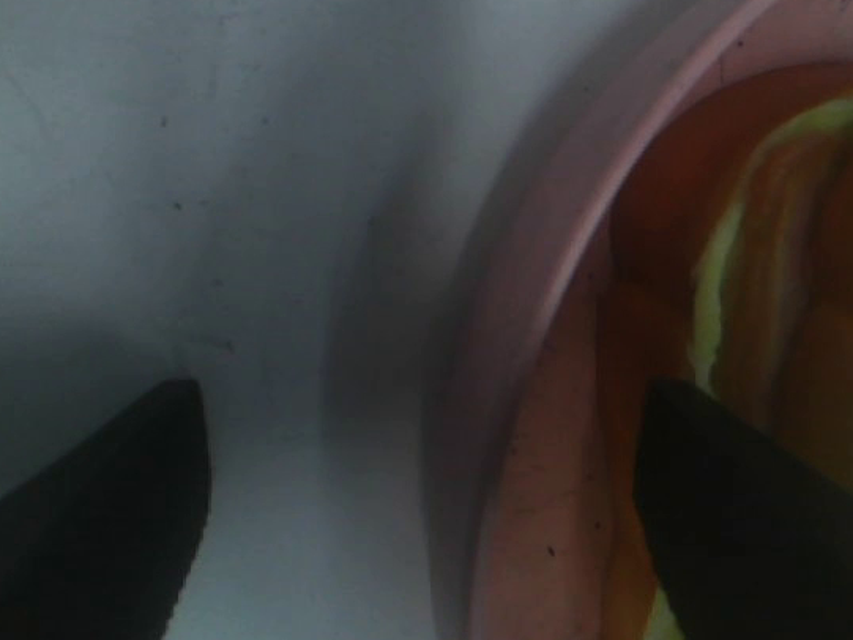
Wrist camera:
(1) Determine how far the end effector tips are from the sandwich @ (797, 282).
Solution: around 64 millimeters
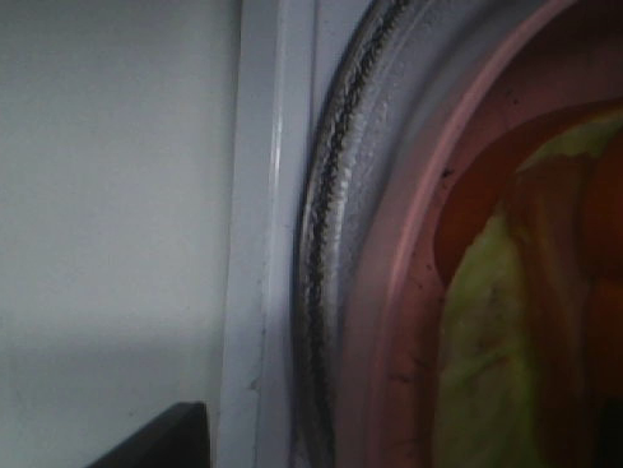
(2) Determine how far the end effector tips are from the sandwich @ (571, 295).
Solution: around 52 millimeters
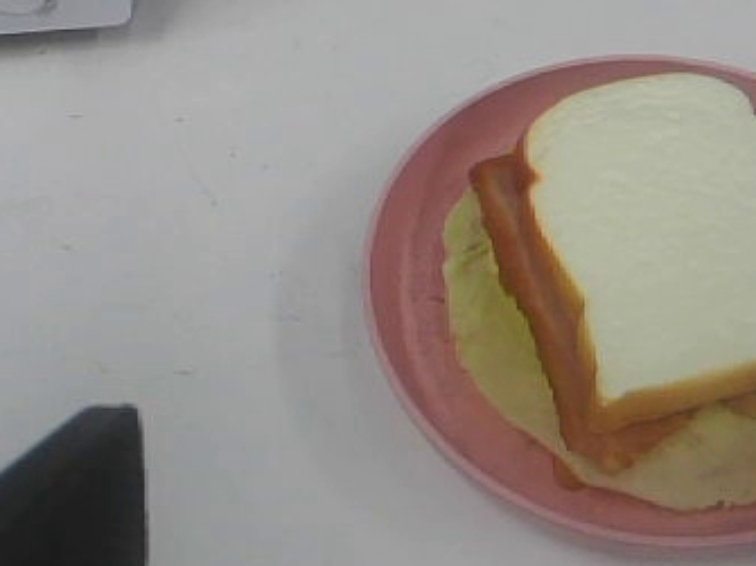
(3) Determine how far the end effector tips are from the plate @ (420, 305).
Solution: around 298 millimeters
